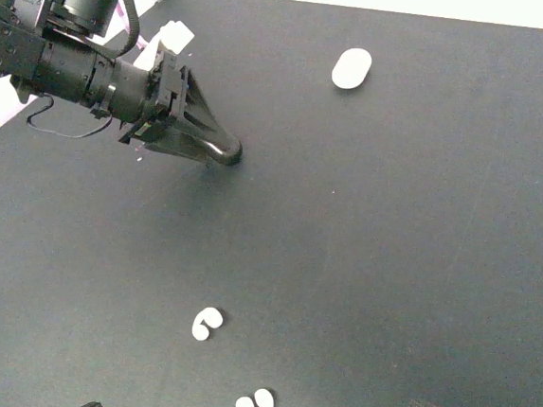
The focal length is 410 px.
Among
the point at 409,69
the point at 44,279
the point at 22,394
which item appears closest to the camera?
the point at 22,394

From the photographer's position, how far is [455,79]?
50.4 centimetres

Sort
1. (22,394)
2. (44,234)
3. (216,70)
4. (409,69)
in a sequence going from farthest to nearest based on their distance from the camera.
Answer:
(216,70), (409,69), (44,234), (22,394)

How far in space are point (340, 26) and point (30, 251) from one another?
521 mm

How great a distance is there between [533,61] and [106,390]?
57.7cm

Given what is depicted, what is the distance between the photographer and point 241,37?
645mm

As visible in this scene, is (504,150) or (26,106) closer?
(504,150)

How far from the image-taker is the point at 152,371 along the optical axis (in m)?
0.336

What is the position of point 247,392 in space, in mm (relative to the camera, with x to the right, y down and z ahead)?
(-19, 145, 317)

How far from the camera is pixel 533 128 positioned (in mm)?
439

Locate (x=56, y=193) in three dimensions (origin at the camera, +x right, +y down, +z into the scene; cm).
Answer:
(-26.5, -1.2, 48.8)

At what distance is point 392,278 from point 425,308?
34 mm

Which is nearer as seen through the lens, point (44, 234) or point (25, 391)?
point (25, 391)

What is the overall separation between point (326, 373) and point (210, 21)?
60.5 centimetres

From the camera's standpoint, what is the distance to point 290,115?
1.667 feet

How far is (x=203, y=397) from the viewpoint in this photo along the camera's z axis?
31.9cm

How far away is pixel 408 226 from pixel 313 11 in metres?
0.431

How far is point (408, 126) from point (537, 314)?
229 millimetres

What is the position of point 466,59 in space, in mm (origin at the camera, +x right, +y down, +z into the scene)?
(244, -181, 524)

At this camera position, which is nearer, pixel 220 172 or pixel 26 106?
pixel 220 172

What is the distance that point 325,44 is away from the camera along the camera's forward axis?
1.945 feet

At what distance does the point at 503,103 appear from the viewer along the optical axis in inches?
18.41

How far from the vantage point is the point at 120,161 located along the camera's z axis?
1.659 feet
